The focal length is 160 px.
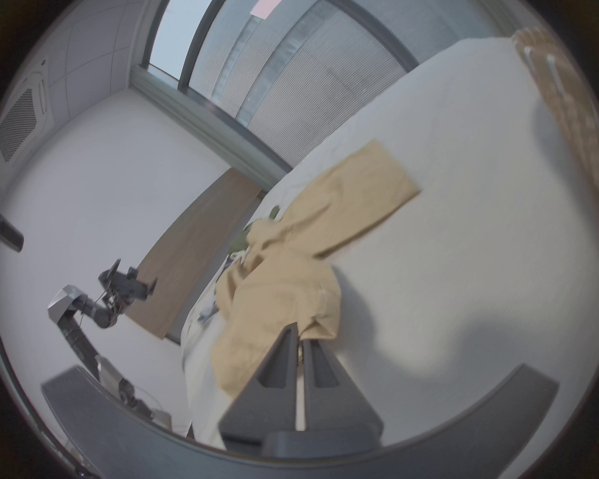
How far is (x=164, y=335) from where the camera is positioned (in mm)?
733

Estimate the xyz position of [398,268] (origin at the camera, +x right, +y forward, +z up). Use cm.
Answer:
(7.4, 10.9, -2.2)

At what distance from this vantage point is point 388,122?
11.43 inches

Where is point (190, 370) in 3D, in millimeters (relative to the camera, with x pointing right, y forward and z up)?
(-326, 343, -389)

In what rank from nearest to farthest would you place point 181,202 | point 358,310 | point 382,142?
point 358,310 < point 382,142 < point 181,202

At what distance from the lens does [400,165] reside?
0.176 m

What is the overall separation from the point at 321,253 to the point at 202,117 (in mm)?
1833

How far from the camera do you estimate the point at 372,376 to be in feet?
0.246

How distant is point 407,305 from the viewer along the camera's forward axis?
3.44 inches

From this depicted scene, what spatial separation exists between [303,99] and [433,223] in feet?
4.982

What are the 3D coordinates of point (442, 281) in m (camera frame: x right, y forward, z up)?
(0.087, 0.077, -0.025)

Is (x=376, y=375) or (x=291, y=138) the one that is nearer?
(x=376, y=375)

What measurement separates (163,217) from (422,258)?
4.781 ft

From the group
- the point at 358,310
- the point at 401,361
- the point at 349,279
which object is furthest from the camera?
the point at 349,279

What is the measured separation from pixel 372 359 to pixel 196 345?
0.617 m

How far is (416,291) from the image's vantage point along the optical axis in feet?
0.289

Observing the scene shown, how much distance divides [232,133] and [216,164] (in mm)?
353

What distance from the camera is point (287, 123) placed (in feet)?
4.226

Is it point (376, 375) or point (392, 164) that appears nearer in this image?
point (376, 375)

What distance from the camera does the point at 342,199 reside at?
0.242m

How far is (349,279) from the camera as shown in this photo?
14.3 centimetres

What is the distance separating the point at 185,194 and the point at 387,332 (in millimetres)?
1544
